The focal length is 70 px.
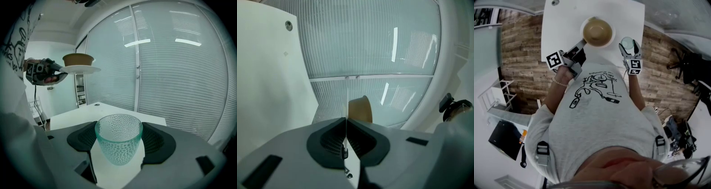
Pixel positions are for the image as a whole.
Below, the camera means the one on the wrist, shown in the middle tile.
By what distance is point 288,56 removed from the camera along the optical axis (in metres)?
0.228

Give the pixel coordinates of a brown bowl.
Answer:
[359, 109]

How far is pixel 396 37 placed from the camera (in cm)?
43.1

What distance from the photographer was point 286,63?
0.726 ft

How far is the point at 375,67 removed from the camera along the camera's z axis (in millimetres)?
587

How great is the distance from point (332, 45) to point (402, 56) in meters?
0.648

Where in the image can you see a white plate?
(347, 108)

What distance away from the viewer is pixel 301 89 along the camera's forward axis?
1.220ft

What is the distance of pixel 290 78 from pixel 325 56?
1.050 feet

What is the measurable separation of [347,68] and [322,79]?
24.2 centimetres

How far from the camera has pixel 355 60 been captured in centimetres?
52.3

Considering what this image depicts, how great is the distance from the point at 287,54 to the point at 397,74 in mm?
897

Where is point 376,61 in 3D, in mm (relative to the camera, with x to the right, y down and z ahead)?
(188, -287, 549)

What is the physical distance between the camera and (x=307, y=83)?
45.6 centimetres

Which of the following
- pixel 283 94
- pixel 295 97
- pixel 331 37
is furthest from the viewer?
pixel 331 37

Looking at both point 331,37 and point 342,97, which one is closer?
point 331,37

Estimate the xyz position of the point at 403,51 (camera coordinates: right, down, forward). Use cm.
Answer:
(47.4, -39.2, 51.1)

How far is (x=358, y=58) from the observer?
1.686 feet

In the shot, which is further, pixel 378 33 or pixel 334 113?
pixel 334 113
